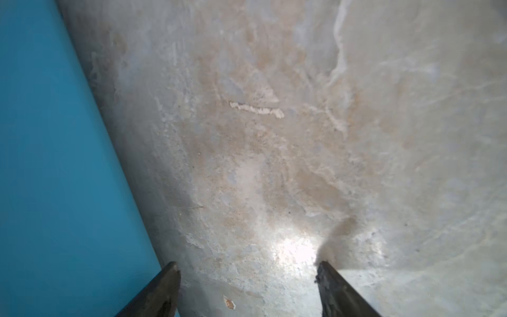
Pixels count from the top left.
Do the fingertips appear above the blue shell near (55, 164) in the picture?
no
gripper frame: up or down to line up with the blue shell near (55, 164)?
up
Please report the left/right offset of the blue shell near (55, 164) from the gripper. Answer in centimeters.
8 centimeters left
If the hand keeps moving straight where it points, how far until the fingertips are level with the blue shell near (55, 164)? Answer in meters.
approximately 0.01 meters
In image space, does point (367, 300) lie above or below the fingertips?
below
